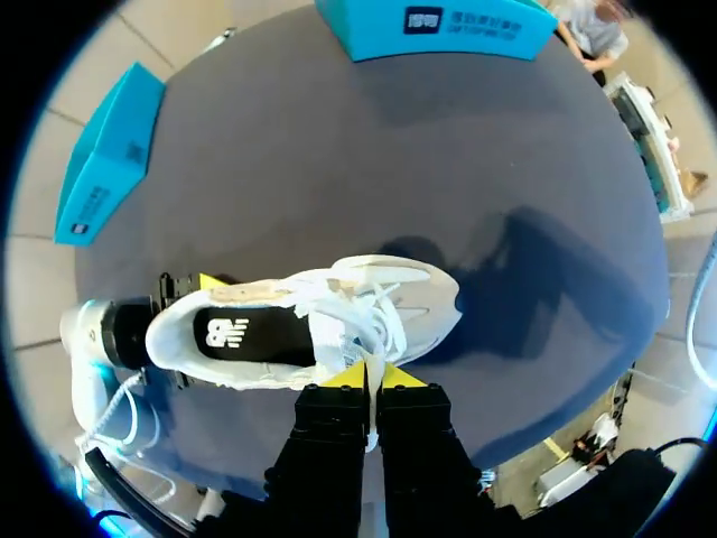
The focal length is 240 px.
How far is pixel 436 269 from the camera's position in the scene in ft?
0.609

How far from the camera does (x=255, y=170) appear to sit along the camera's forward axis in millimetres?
241

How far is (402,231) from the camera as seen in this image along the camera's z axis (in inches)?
9.42

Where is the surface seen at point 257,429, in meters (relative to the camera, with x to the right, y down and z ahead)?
(-0.161, 0.211, 0.243)

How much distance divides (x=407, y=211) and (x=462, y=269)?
0.085 m

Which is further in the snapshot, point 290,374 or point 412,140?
point 412,140

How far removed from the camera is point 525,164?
9.29 inches

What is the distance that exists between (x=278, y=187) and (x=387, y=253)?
0.146m

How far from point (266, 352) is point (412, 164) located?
0.818 ft

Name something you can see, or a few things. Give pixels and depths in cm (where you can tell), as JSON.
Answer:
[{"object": "white lace", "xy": [376, 326]}, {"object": "dark insole", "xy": [241, 333], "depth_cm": 20.3}]

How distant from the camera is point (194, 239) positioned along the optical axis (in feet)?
0.797

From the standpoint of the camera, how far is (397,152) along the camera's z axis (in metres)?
0.239

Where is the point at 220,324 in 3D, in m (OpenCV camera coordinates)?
(-0.159, 0.050, 0.203)

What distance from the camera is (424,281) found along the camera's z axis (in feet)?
0.580

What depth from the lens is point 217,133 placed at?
0.794 feet

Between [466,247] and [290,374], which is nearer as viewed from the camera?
[290,374]

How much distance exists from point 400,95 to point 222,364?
37.4 cm
